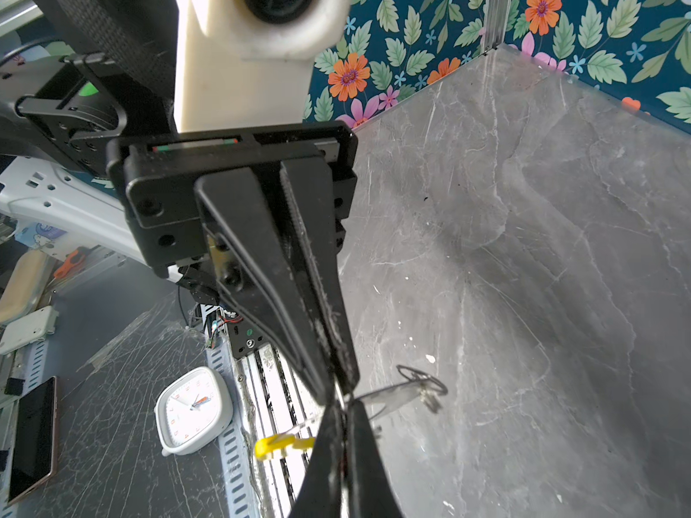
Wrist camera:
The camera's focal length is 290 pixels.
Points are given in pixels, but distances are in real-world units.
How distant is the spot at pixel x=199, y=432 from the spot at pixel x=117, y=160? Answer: 40.3 centimeters
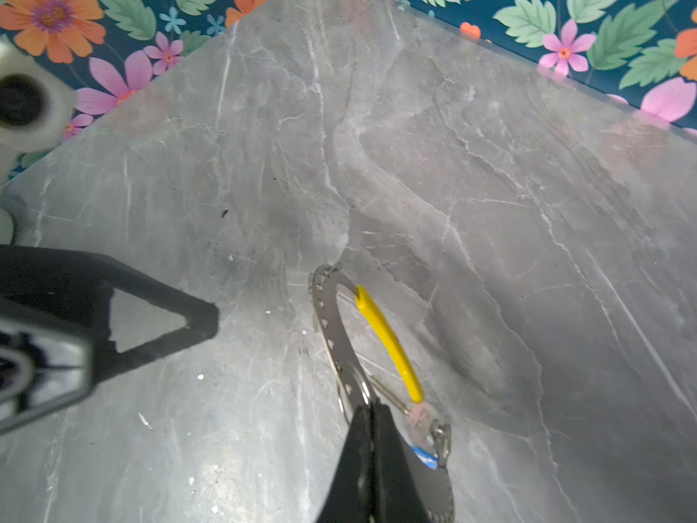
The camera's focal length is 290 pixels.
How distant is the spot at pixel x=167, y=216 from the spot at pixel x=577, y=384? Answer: 41.4 centimeters
